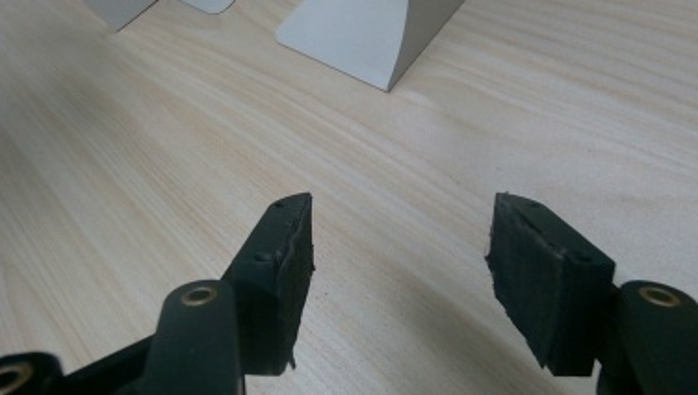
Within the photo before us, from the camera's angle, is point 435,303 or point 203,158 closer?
point 435,303

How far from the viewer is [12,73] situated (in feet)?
0.949

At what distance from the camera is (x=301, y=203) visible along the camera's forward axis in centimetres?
10.0

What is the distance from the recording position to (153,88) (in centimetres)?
23.7

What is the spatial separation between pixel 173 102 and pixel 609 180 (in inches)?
8.41

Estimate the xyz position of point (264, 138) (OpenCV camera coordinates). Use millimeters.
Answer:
(-40, -28, 196)

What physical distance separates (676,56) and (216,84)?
0.212 metres

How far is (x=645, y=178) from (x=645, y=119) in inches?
0.97

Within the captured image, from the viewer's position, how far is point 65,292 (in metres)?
0.193

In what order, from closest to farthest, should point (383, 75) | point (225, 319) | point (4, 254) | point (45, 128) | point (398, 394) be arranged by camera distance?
point (225, 319) < point (398, 394) < point (383, 75) < point (4, 254) < point (45, 128)

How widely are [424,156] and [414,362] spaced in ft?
0.259

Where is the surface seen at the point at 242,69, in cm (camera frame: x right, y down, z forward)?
(-5.8, -6.9, 22.1)

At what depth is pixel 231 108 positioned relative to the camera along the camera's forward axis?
21.1 centimetres

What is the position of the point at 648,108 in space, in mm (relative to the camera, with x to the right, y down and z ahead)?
(112, -33, 145)

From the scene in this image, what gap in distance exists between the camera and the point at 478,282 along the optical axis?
0.139 meters

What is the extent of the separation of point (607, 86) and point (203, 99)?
7.57 inches

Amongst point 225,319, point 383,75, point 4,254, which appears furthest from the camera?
point 4,254

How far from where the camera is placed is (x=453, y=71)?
0.178 metres

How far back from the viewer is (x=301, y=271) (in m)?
0.089

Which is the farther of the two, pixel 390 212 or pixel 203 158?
pixel 203 158

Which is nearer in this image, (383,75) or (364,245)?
(364,245)

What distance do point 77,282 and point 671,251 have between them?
0.794 ft

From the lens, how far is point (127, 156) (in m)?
0.219
